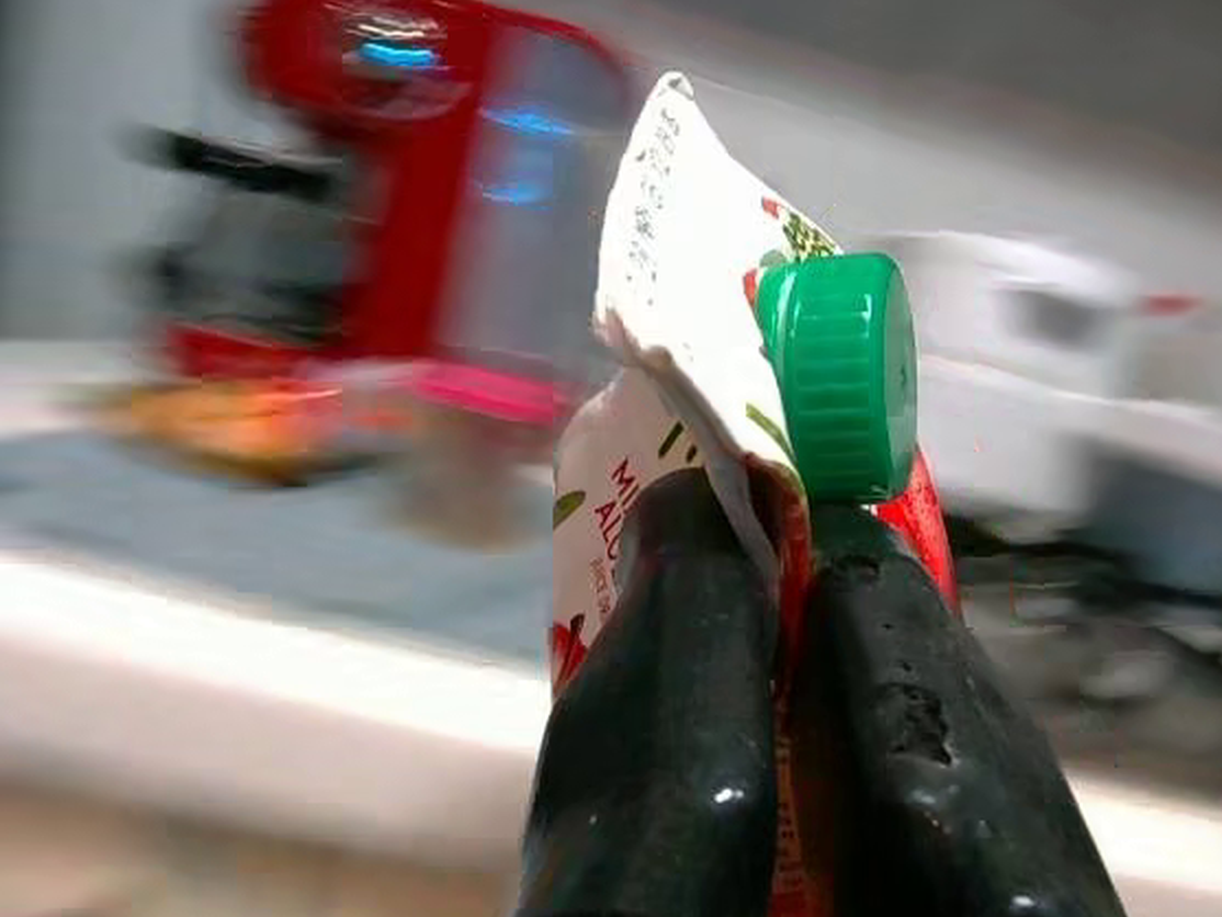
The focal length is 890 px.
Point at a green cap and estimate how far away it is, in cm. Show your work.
Location: (832, 314)
Opposite edges: (820, 258), (880, 500)
Size in pixels = sqrt((880 - 820)^2 + (500 - 258)^2) = 249 px
True size ≈ 2.6 cm
Distance from the camera = focal length * true size / size in pixels = 890 * 2.6 / 249 = 9.3 cm
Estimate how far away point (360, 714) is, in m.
0.22
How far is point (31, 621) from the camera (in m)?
0.22
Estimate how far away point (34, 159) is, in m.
0.81
